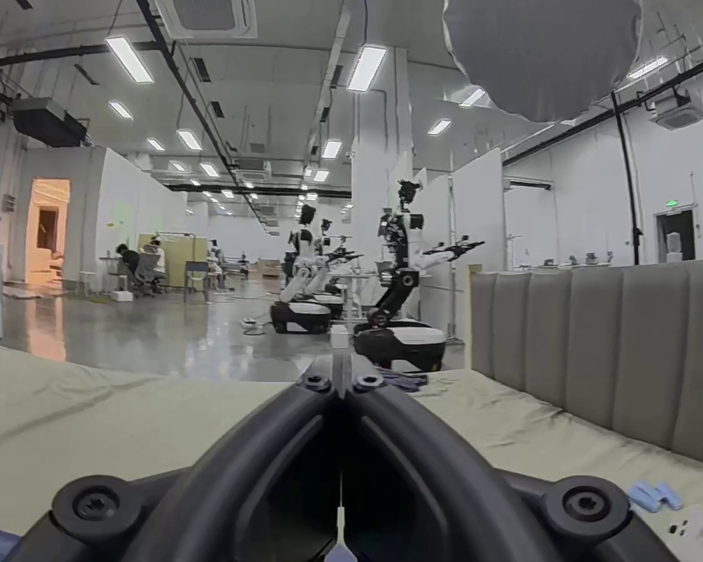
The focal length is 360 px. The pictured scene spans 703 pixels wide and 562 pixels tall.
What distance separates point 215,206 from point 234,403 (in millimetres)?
7698

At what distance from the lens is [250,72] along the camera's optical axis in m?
6.761

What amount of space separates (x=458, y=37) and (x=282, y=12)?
5.607 metres

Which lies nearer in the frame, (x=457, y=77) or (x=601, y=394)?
(x=601, y=394)

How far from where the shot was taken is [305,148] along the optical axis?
338.79 inches

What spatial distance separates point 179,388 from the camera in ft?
3.106

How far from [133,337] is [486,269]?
3.639 meters

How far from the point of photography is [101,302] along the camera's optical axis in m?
5.238

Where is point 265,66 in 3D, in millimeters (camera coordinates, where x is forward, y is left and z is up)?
(6606, 1882, 4616)

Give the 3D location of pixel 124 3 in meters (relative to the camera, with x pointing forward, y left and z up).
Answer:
(3.968, 3.996, 4.591)

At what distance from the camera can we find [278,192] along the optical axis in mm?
7912

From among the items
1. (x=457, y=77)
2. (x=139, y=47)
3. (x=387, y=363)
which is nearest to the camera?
(x=387, y=363)

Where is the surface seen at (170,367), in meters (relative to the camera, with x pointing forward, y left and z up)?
(2.651, 1.454, -0.760)

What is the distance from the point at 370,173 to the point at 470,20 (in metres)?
5.667

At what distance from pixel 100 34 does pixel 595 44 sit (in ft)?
26.166

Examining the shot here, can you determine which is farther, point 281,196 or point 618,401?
point 281,196

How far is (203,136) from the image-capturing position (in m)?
7.667

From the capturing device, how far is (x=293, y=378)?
2655mm

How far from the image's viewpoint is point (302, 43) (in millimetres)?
5991

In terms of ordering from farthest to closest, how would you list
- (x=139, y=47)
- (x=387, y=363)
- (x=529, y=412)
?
1. (x=139, y=47)
2. (x=387, y=363)
3. (x=529, y=412)

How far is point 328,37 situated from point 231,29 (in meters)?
3.595

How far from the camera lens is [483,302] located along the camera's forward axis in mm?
1145

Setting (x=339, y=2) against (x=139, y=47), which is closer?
(x=139, y=47)
